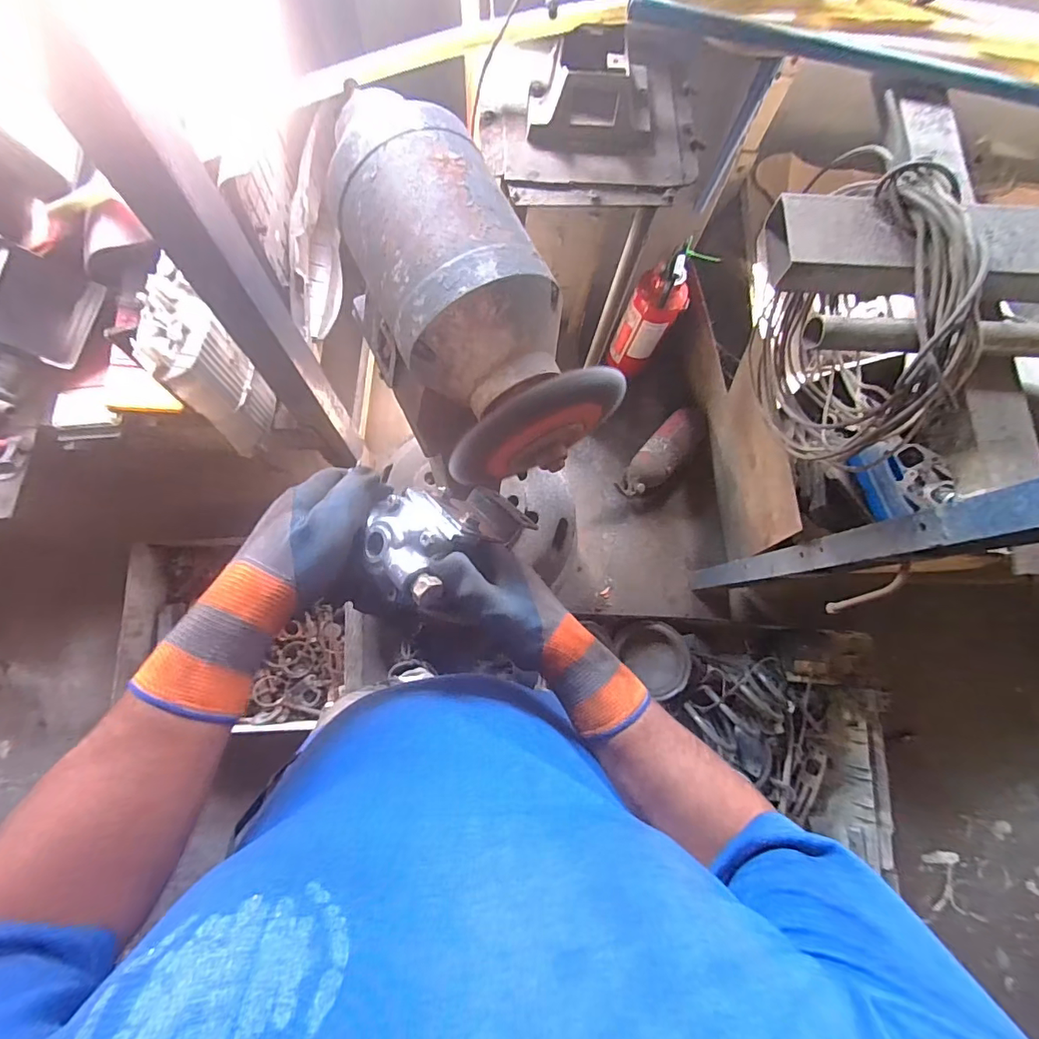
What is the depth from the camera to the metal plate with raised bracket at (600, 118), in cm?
71.7
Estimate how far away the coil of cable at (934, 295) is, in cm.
70.2
